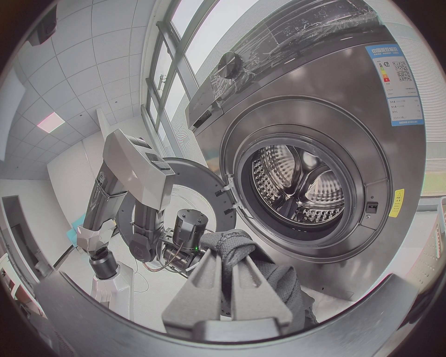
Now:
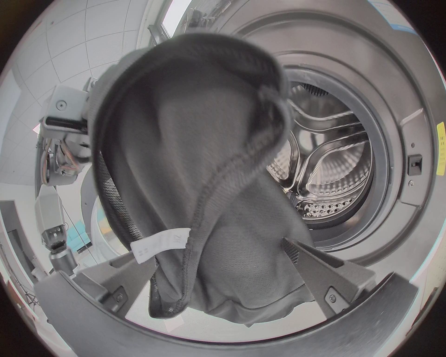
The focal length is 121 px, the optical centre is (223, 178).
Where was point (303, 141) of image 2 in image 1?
[305, 158]
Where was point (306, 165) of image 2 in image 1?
[306, 178]
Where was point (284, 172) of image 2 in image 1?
[288, 180]
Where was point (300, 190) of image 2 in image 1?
[300, 198]
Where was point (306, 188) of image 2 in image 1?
[306, 196]
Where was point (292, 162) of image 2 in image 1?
[295, 172]
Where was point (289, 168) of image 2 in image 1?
[293, 177]
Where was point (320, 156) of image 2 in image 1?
[318, 174]
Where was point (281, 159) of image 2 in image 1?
[286, 170]
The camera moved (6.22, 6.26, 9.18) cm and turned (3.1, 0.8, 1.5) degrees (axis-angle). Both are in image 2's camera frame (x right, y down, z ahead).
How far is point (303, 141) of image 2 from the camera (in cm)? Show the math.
Same point in image 1: (305, 158)
Lens distortion: too large to triangulate
Depth by eye ≈ 35.3 cm
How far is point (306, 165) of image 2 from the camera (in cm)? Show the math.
Same point in image 1: (306, 178)
Lens distortion: too large to triangulate
Depth by eye ≈ 38.5 cm
